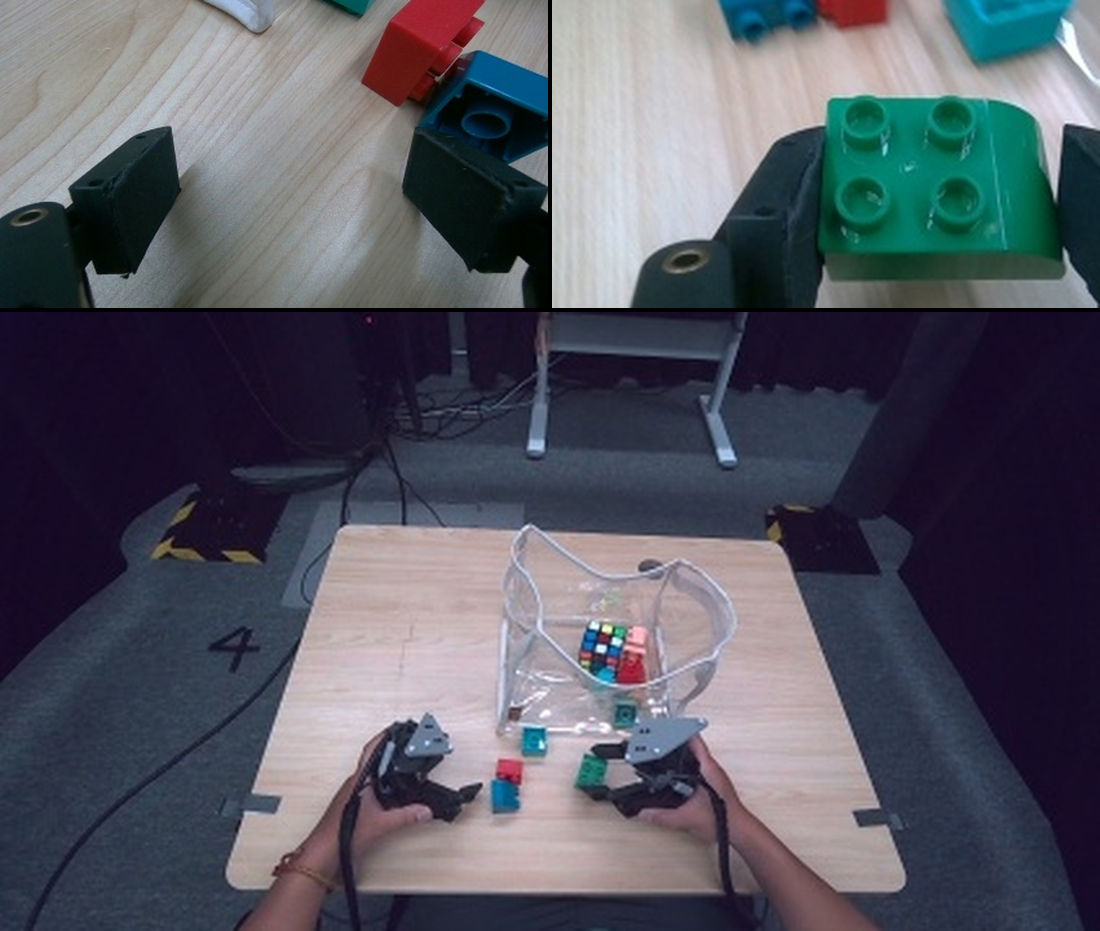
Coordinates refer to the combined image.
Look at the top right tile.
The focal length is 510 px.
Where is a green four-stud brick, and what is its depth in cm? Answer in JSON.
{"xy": [933, 176], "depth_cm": 9.0}
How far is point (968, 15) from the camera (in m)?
0.164
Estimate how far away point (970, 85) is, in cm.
16.9
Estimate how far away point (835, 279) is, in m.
0.089
